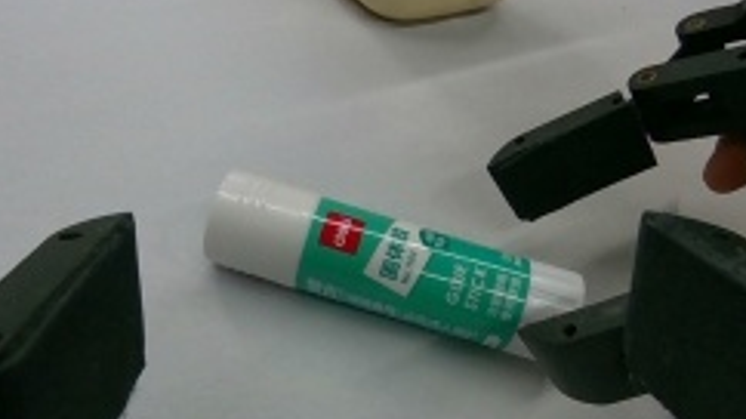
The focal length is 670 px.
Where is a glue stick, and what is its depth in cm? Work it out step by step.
Location: (294, 238)
Endpoints: (379, 311), (406, 223)
Apparent size = sqrt((406 - 379)**2 + (311 - 223)**2) = 92 px
Actual size ~ 2.4 cm
Depth = focal length * actual size / apparent size = 670 * 2.4 / 92 = 17.5 cm
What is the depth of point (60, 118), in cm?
21.9
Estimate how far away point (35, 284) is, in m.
0.08
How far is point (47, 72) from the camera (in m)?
0.23
